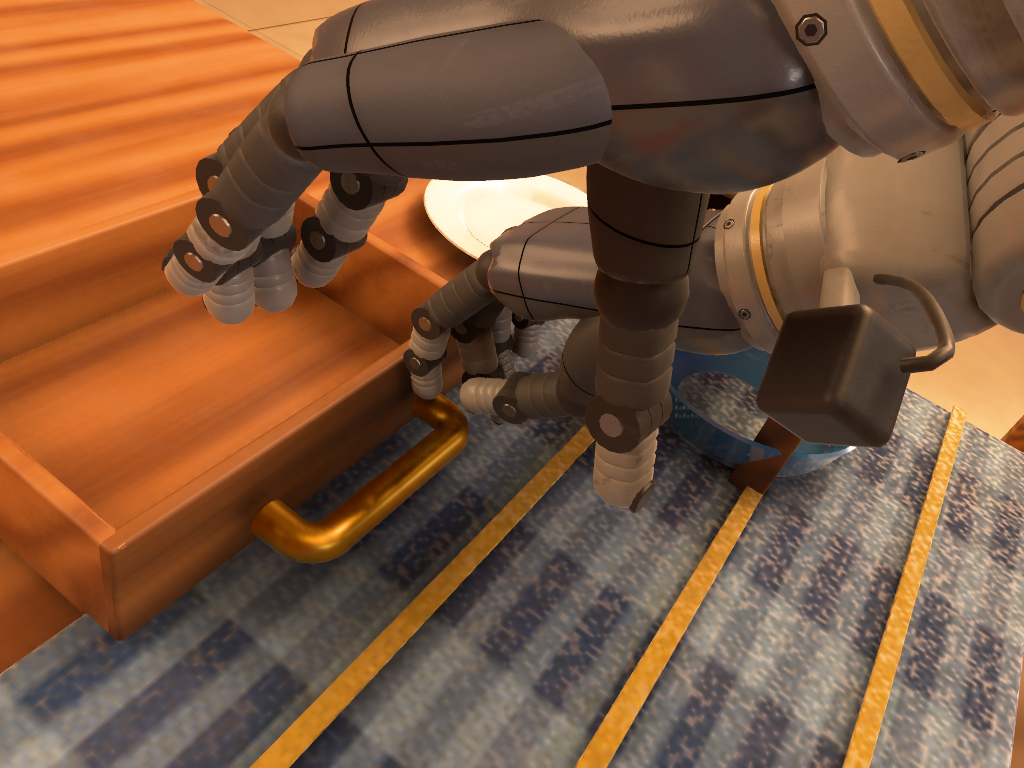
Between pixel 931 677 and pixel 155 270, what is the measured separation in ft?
1.439

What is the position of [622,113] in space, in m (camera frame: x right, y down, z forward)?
(0.017, -0.040, 0.121)

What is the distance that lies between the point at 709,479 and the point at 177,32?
0.608m

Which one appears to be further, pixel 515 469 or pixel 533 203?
pixel 533 203

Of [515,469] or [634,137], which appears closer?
[634,137]

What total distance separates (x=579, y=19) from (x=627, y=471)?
0.122 m

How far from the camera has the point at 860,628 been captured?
39.8cm

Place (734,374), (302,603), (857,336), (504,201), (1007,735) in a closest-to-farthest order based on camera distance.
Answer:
(857,336) < (302,603) < (1007,735) < (734,374) < (504,201)

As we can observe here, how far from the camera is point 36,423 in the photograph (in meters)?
0.358

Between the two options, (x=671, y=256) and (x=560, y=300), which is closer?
(x=671, y=256)

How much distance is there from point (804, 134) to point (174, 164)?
1.757 feet

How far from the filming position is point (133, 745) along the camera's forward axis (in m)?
0.275

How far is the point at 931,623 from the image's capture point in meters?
0.413

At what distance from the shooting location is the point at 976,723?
374 millimetres

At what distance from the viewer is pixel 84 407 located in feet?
1.217

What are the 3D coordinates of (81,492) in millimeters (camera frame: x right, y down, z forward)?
(-179, 45, 338)

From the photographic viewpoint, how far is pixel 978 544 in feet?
1.537

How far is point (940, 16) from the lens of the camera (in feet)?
0.321

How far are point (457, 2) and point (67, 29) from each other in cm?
67.7

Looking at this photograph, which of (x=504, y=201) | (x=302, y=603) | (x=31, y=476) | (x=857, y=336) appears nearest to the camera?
(x=857, y=336)

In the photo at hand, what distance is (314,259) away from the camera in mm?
247

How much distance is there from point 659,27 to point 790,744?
0.319 meters

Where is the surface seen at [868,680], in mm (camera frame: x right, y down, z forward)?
(165, 137, 376)
